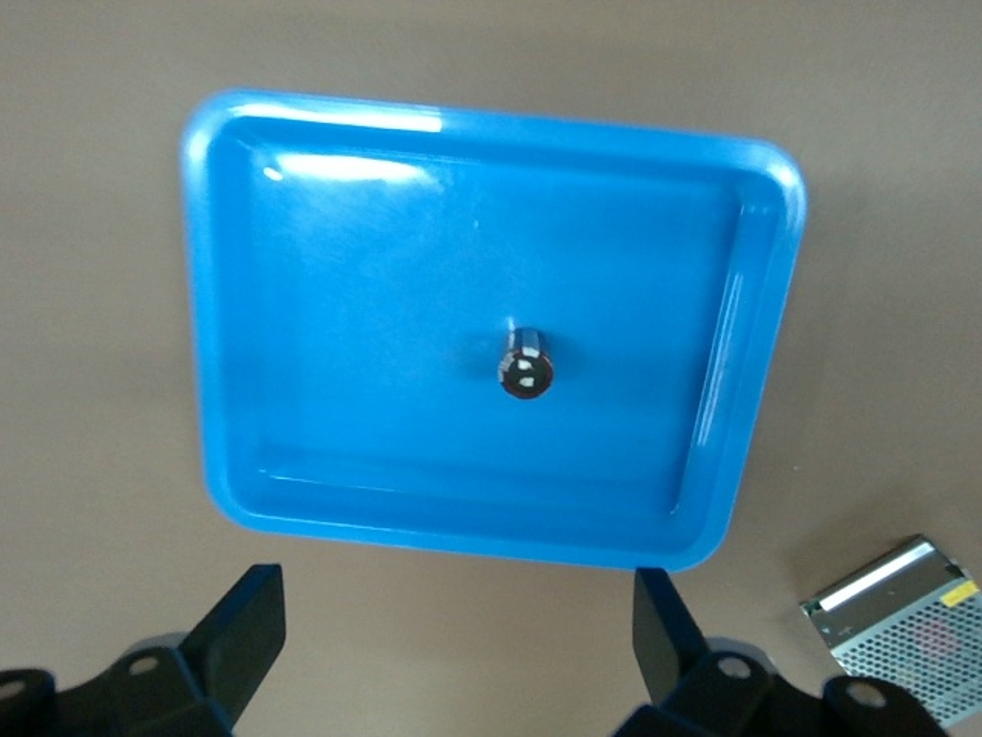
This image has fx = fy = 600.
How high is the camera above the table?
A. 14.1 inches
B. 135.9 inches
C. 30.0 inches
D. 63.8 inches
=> A
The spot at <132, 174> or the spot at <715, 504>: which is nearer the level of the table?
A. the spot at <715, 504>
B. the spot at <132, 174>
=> B
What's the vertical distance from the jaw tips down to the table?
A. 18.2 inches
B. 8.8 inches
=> B
